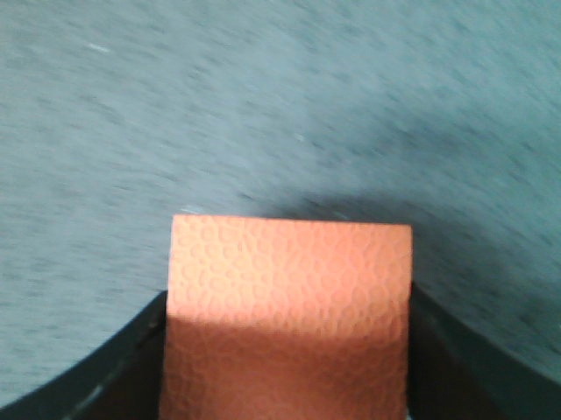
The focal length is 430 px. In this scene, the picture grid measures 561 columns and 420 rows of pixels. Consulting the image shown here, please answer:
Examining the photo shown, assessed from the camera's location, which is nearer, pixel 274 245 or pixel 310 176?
pixel 274 245

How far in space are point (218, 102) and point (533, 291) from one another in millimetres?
156

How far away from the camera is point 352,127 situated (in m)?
0.19

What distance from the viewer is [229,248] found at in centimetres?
10.6

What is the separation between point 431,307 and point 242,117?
5.25 inches

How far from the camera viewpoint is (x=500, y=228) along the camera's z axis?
0.584ft

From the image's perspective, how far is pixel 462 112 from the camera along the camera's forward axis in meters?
0.19

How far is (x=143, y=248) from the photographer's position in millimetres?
194

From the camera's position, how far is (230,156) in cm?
19.7

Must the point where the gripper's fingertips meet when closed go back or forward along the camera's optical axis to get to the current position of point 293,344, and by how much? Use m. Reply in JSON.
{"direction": "back", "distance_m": 0.021}

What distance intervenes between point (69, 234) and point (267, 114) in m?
0.11

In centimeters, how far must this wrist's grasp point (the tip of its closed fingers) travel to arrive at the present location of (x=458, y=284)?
9.2

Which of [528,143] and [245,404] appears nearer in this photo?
[245,404]

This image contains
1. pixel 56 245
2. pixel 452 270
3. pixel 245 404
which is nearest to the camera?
pixel 245 404

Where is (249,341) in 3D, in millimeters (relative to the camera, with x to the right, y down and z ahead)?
(-6, 32, 97)

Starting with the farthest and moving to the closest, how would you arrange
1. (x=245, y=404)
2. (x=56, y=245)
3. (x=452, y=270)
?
(x=56, y=245), (x=452, y=270), (x=245, y=404)

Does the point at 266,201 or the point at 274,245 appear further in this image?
the point at 266,201

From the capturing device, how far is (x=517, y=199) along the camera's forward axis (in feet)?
0.59

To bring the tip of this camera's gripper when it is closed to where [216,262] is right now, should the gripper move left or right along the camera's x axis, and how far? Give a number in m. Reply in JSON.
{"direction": "left", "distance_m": 0.018}

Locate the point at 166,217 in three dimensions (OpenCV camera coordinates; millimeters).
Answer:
(-50, 8, 196)

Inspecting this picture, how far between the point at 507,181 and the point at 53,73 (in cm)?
21.7

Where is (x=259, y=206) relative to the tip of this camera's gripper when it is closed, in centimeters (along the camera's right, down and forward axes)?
(-1.1, -2.9, 7.5)

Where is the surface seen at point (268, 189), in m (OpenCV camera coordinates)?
(-0.004, -0.005, 0.193)

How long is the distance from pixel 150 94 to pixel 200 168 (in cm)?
4.5

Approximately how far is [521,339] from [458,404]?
0.13 m

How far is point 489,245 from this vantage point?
177mm

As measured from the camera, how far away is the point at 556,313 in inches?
6.67
